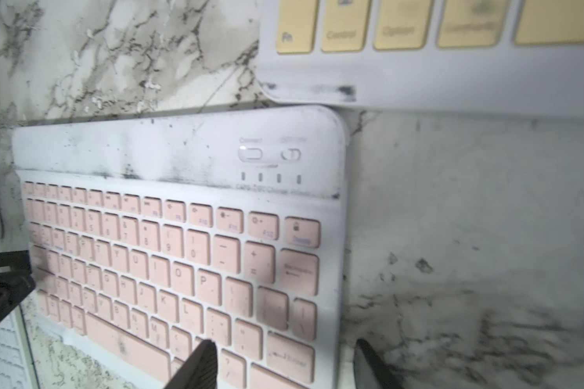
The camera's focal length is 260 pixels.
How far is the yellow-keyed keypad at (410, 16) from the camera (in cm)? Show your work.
Actual size ≈ 1.4 cm
Edges: (379, 11), (428, 19)
Size in the image = √((428 − 379)² + (19 − 11)²) = 50 px
Distance from the camera = focal length × actual size / size in the image = 260 × 1.4 / 50 = 7.3 cm
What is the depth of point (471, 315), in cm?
7.8
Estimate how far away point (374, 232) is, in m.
0.09
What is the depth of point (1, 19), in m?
0.20
